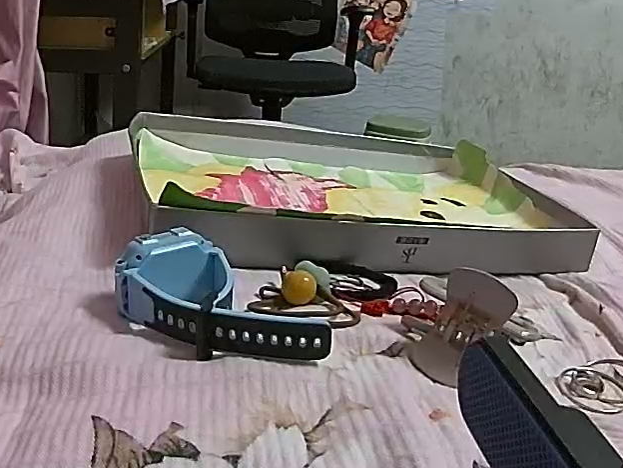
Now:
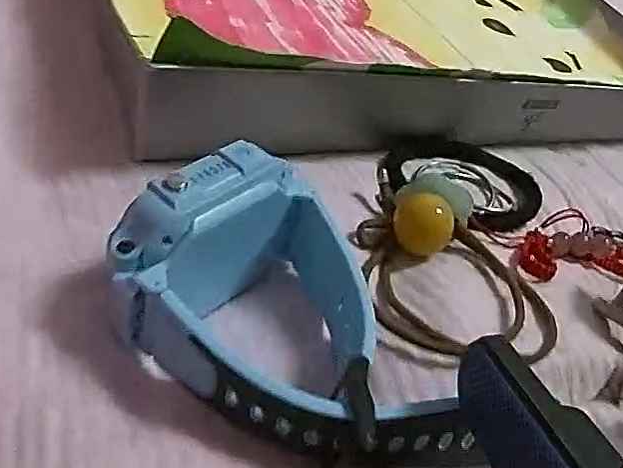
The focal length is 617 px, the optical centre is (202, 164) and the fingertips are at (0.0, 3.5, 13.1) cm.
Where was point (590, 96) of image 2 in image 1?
[465, 235]
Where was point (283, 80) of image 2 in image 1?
[229, 219]
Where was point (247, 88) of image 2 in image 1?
[209, 223]
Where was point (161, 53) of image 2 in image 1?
[165, 207]
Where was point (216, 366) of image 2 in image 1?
[156, 303]
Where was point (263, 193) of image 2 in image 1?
[188, 245]
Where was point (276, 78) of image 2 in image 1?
[225, 218]
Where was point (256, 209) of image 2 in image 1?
[184, 251]
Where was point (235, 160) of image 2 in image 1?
[177, 233]
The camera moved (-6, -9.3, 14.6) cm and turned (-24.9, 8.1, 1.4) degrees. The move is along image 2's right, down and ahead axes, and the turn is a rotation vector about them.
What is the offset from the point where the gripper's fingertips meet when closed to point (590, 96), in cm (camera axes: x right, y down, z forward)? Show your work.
Match in image 1: (465, 235)
Lens distortion: too large to triangulate
Estimated depth ≈ 23.2 cm
Right of the camera ≈ 17.1 cm
Down from the camera ≈ -3.0 cm
Offset = (right, down, depth) - fingertips = (17.1, -3.0, 23.2) - (0.0, 3.5, 13.1) = (17.1, -6.5, 10.1) cm
Is that point where the fingertips would close? no
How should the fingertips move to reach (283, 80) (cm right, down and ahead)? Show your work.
Match in image 1: (229, 219)
Lens distortion: small
Corrected for the turn = (229, 219) rotated by (24.9, -8.1, -1.4) degrees = (137, -59)
Parallax in x = 137 - 283 = -146 px
Pixels from centre = 137 - 202 = -65 px
Depth = (focal length · move right - pixels from centre · move ahead) / parallax = (617 · (-6) - (-65) · 14.6) / (-146) = (-3702 - (-949)) / (-146) = -2753 / (-146) = 18.9 cm
Right of the camera = (x - centre x) · depth / focal length = (283 - 202) · 18.9 / 617 = 2.5 cm
Down from the camera = (y - centre y) · depth / focal length = (80 - 164) · 18.9 / 617 = -2.6 cm
Offset = (right, down, depth) - fingertips = (2.5, -2.6, 18.9) - (0.0, 3.5, 13.1) = (2.5, -6.1, 5.8) cm
Is that point where the fingertips would close? no
